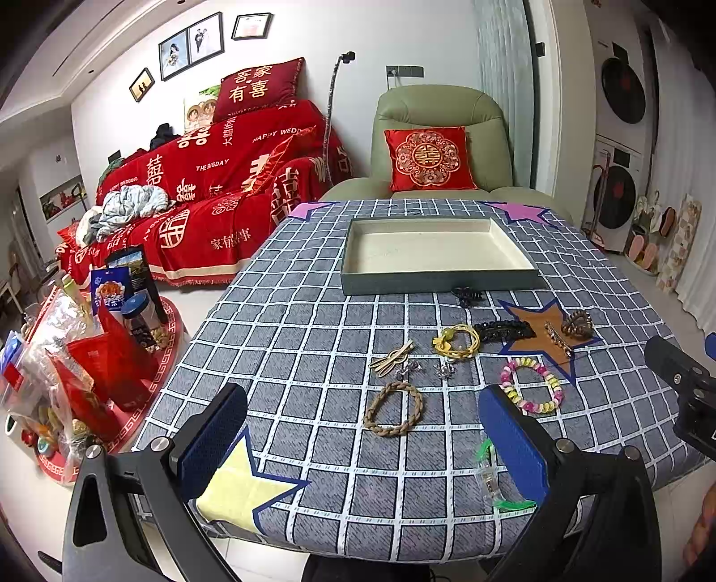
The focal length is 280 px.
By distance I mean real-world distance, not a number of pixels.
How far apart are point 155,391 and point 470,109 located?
1801mm

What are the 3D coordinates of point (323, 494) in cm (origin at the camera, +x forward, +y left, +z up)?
(17.9, 3.0, -14.8)

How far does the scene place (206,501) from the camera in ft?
0.541

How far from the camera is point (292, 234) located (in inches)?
22.85

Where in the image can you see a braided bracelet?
(394, 408)

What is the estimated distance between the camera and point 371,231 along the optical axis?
1.759 feet

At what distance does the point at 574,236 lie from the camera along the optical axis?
513mm

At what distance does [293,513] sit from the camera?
164 mm

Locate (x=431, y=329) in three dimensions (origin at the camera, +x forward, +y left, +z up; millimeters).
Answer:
(318, -82, -27)

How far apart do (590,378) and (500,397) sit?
0.253 meters

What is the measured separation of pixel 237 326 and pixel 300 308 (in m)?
0.091

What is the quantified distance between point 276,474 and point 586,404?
1.012 feet

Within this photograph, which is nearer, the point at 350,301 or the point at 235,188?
the point at 350,301

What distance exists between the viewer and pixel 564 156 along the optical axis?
0.970m

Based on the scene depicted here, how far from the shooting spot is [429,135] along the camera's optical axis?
1144mm

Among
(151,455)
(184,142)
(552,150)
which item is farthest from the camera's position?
(184,142)

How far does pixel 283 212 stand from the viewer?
1.139 metres

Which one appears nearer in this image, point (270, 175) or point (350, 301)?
point (350, 301)
